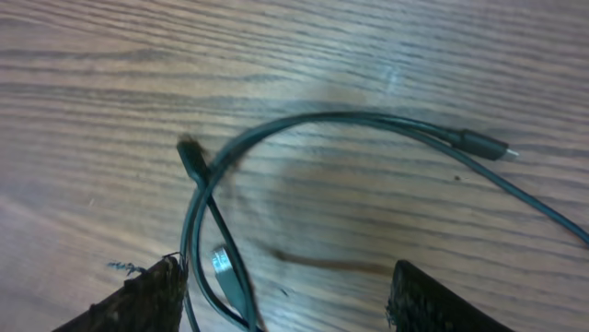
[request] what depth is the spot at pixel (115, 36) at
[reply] 180 mm
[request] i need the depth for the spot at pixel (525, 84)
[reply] 150 mm
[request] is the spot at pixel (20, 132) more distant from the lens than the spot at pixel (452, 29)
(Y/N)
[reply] Y
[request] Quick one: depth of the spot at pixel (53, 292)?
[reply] 221 mm
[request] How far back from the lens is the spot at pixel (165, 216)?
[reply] 195 mm
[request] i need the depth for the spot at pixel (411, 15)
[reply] 153 mm
